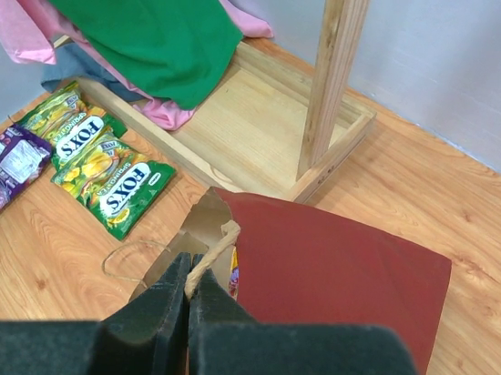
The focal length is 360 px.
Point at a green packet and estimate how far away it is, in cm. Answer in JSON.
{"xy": [111, 177], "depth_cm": 55.9}
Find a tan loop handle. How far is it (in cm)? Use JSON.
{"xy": [139, 241], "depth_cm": 53.4}
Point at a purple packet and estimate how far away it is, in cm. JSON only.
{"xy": [14, 159], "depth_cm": 60.0}
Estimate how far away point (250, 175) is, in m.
0.552
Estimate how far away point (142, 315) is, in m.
0.083
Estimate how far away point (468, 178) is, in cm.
50.4
